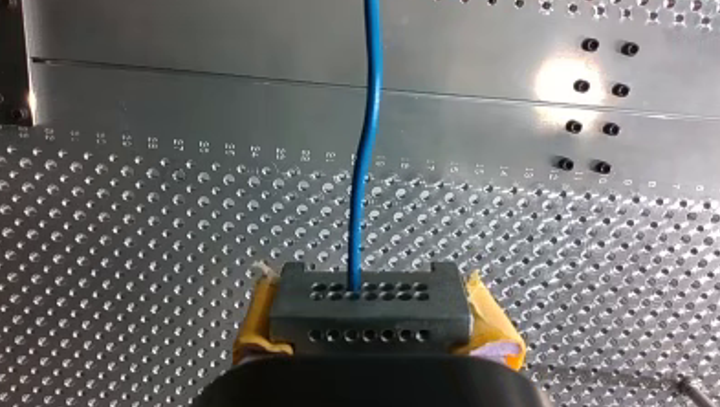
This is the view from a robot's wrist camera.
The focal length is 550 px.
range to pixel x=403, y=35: 41.5 centimetres
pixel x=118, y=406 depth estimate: 50.5 centimetres
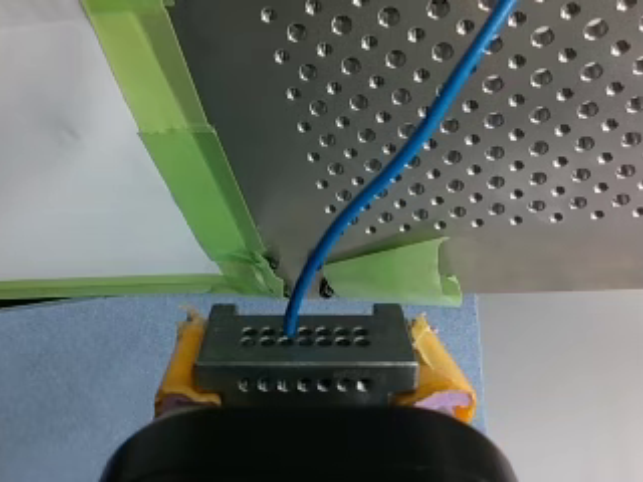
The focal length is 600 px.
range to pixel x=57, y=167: 36.0 centimetres
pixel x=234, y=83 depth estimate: 29.5 centimetres
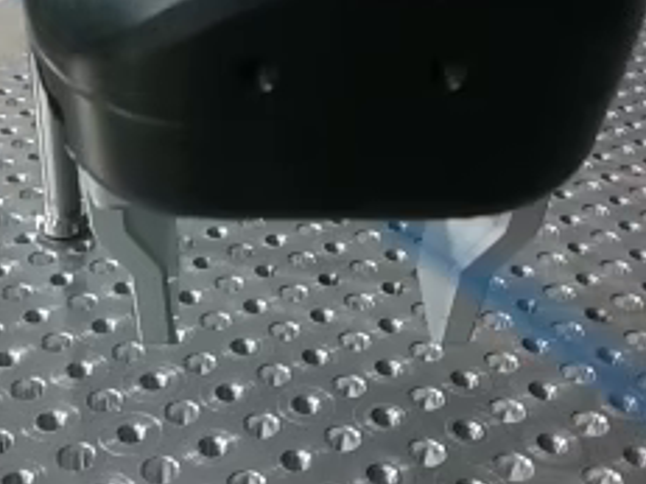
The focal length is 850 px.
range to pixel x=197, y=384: 21.6 centimetres
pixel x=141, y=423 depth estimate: 20.2 centimetres
